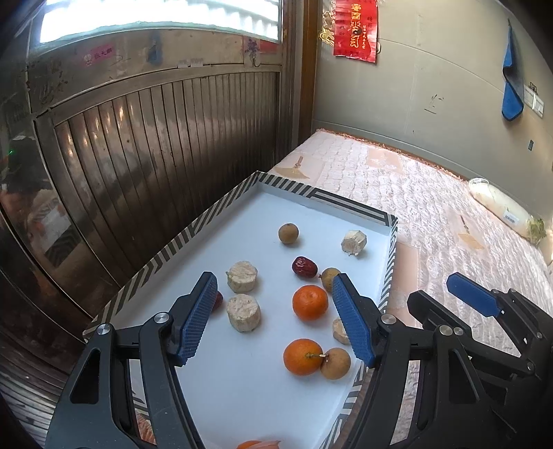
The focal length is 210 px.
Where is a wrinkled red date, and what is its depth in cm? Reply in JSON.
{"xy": [305, 267], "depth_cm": 21.9}
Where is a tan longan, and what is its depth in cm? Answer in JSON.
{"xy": [336, 363], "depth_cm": 13.7}
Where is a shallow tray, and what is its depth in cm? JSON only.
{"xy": [221, 207], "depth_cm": 27.6}
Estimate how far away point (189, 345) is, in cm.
6.7
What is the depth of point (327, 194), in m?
0.291
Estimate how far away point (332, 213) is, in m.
0.303
